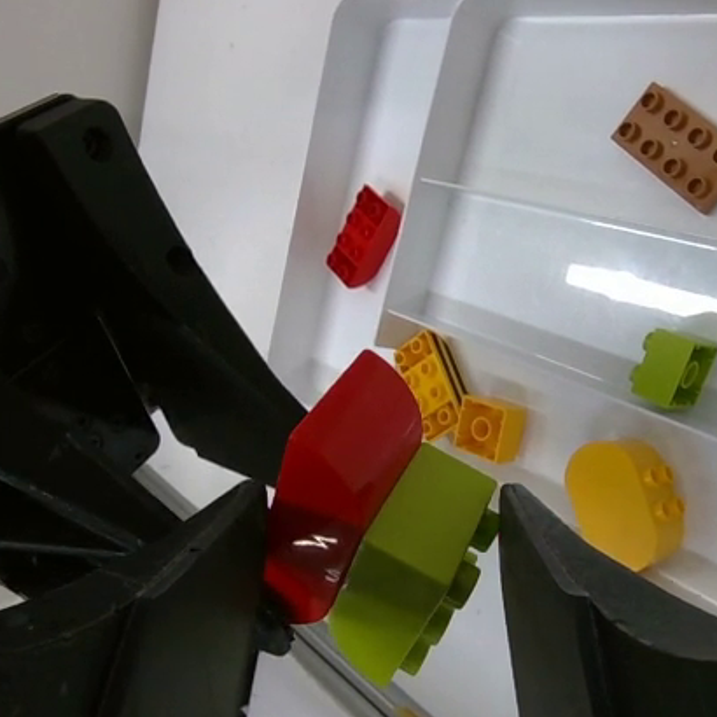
distance left right from fingers to the small red plastic brick seen at (364, 242) in meters? Just the number. Count left as positive.
Answer:
+0.026
Looking at this photo, what's the depth of the lime green brick seen at (415, 570) in meters? Just the number.
Answer:
0.132
How far to go forward till I'm level with the small red plastic brick seen at (364, 242) in meters? Just the number.
Answer:
0.298
Tell me the sideways offset of the lime green brick seen at (415, 570) relative to the end effector. In meters, please. Just the number. Count left as positive.
Answer:
-0.007
